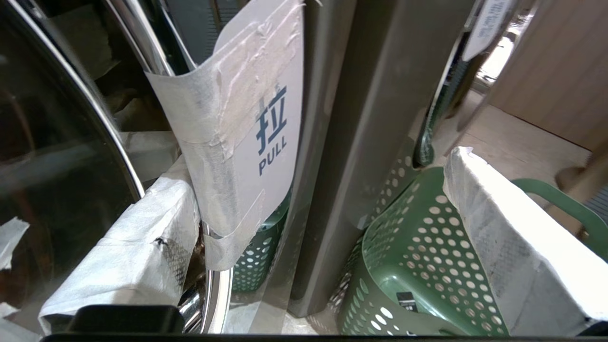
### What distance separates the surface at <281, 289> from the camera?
45.2 cm

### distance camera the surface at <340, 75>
22.7 cm

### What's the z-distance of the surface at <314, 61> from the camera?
20.4 cm

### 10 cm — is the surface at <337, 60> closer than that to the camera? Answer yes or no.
No

